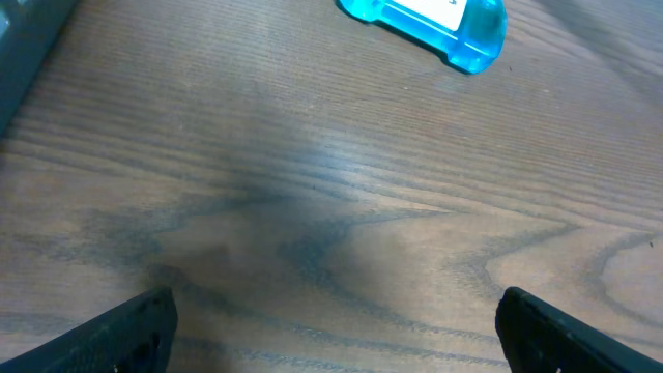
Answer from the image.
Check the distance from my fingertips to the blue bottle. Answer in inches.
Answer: about 9 inches
